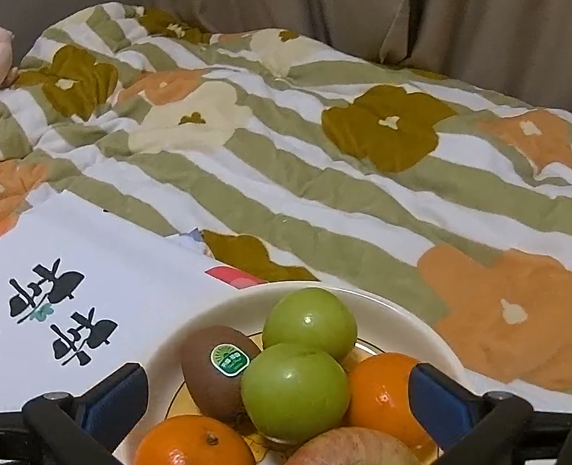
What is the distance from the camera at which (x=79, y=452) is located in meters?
0.07

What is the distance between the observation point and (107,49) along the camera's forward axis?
1.19 m

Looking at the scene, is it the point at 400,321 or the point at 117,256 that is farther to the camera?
the point at 117,256

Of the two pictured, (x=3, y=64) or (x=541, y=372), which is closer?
(x=541, y=372)

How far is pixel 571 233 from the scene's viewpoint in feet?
2.00

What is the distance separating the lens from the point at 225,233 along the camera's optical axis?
71.0cm

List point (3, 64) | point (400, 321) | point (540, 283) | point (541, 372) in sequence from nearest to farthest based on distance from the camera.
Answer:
point (400, 321), point (541, 372), point (540, 283), point (3, 64)

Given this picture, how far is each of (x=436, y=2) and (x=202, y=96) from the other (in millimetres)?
619

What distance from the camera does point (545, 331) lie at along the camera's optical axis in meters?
0.51

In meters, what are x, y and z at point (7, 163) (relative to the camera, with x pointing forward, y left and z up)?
(0.883, 0.610, 0.161)

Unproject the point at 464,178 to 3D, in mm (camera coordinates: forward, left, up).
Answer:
(709, -288, 90)

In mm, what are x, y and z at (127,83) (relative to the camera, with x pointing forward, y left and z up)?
(1100, 404, 386)

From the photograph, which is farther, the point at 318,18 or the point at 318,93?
the point at 318,18

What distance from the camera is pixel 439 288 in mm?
572

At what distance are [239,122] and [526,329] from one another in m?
0.66

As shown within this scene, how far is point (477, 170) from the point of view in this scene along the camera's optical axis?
27.84 inches

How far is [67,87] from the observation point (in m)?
1.04

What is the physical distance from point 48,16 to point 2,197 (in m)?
0.75

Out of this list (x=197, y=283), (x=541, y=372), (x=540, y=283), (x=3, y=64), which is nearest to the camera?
(x=197, y=283)

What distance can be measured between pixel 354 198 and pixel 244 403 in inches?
21.48

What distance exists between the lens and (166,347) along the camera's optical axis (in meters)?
0.27

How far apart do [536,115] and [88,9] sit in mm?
1271

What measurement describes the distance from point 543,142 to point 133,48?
109.1 cm
